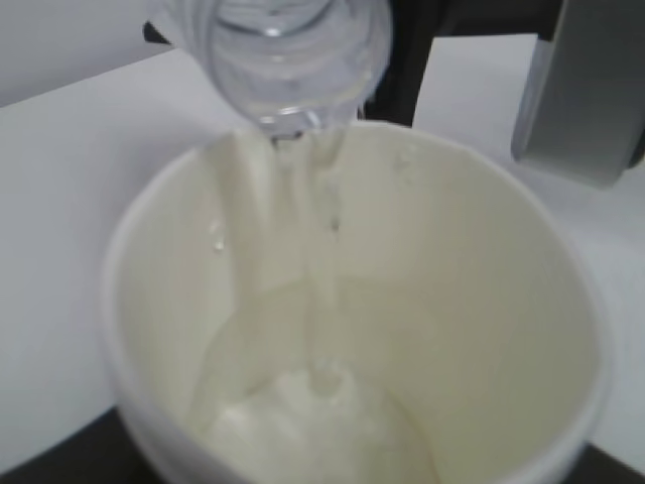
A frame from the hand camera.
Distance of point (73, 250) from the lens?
23.2 centimetres
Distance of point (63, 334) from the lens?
19.5 centimetres
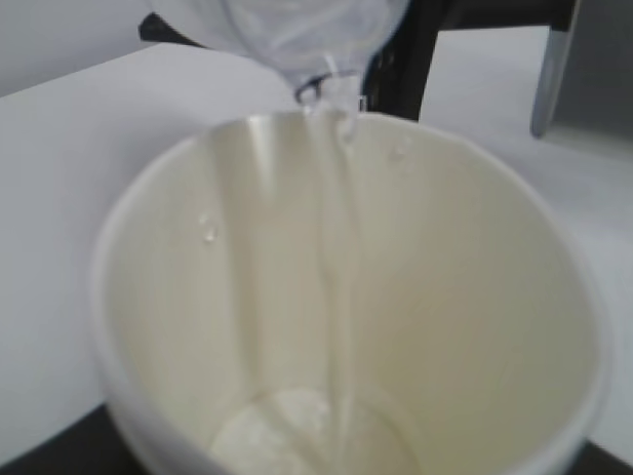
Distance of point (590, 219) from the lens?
25.2 centimetres
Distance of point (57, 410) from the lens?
17.3 centimetres
